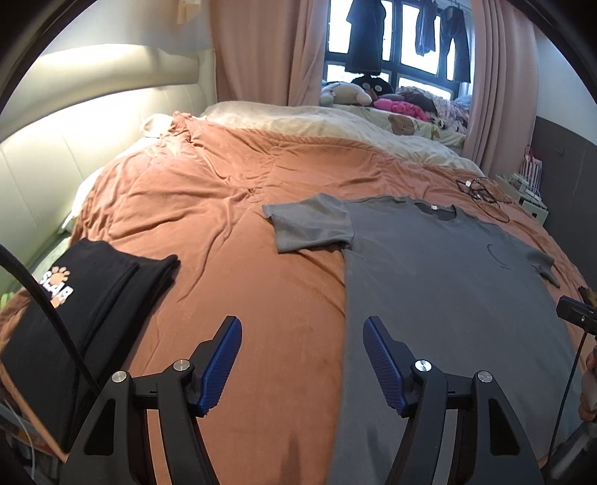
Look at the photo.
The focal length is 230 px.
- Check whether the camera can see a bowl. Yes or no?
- no
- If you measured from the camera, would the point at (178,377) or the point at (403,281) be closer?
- the point at (178,377)
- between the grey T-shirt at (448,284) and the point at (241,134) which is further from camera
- the point at (241,134)
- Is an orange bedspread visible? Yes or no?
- yes
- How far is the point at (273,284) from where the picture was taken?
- roughly 31.1 cm
